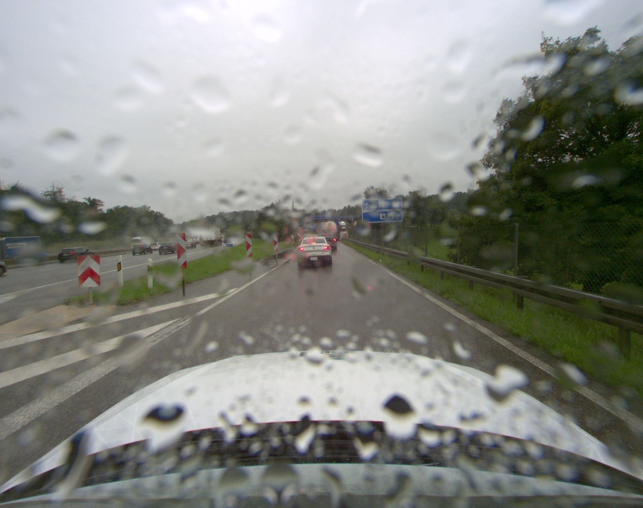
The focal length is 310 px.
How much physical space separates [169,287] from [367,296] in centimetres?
643

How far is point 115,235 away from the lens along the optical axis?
24.5 ft

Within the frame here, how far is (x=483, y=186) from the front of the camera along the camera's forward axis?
410 inches

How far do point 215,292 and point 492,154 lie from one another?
9318 mm

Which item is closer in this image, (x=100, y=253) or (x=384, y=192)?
(x=100, y=253)

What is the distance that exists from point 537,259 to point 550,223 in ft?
3.18

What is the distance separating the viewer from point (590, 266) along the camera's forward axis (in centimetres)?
669

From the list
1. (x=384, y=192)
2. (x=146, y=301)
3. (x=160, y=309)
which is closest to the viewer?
(x=160, y=309)

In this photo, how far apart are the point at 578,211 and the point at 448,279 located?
3673 mm

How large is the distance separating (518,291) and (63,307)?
30.8 feet

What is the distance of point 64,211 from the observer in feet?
23.0

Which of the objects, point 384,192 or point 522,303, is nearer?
point 522,303

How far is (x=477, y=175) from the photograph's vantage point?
1037cm

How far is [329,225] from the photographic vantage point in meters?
49.8

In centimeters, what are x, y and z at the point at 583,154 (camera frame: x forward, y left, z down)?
(879, -765, -287)

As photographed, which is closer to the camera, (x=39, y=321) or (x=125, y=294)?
(x=39, y=321)

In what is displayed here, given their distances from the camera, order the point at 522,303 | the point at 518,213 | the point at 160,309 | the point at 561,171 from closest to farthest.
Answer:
the point at 522,303
the point at 160,309
the point at 518,213
the point at 561,171

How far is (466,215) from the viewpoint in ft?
34.3

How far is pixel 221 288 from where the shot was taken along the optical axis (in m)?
9.36

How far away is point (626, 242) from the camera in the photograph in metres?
6.50

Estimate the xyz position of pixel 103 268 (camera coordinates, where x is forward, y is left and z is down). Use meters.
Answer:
(7.46, 5.33, 0.34)

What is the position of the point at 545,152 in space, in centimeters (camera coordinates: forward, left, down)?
(992, -736, -331)

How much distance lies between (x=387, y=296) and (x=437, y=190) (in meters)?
27.7
